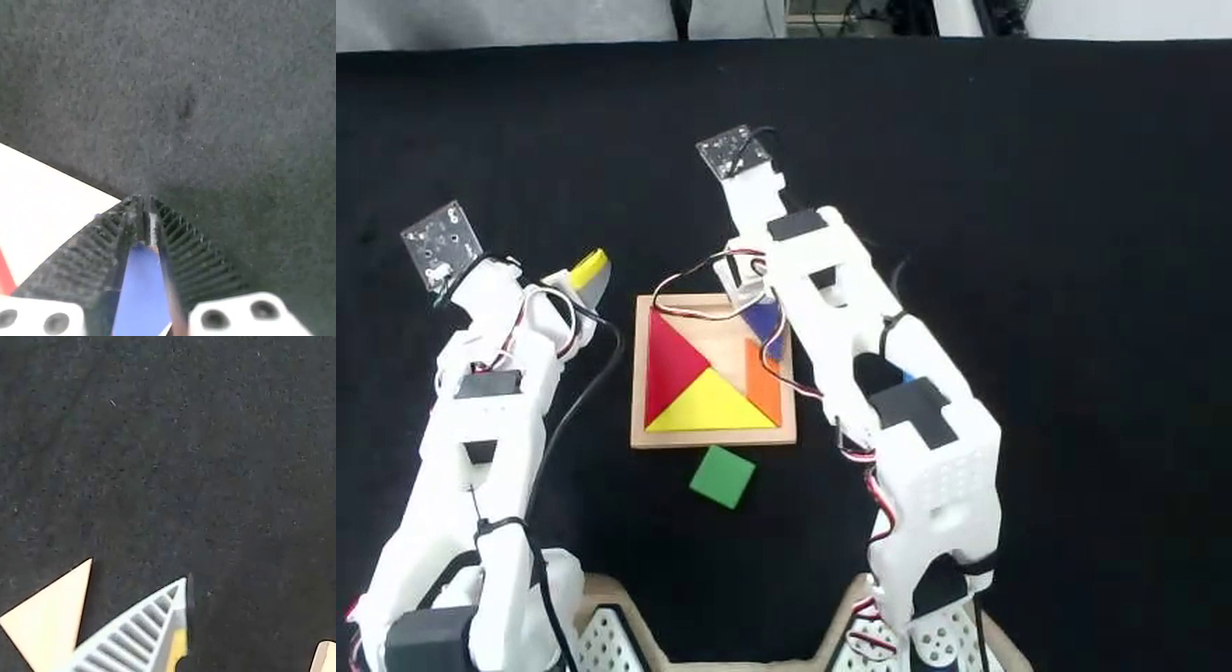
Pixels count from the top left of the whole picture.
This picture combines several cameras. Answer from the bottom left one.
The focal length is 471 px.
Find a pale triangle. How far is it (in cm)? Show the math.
Position in the image: (54, 614)
Edges: (43, 589), (76, 639)
Size in pixels = √((76 − 43)² + (639 − 589)²) = 60 px
True size ≈ 2.0 cm
Distance from the camera = focal length × true size / size in pixels = 471 × 2.0 / 60 = 15.7 cm
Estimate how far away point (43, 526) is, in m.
0.17
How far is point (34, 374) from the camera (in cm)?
18.5
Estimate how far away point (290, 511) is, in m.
0.20
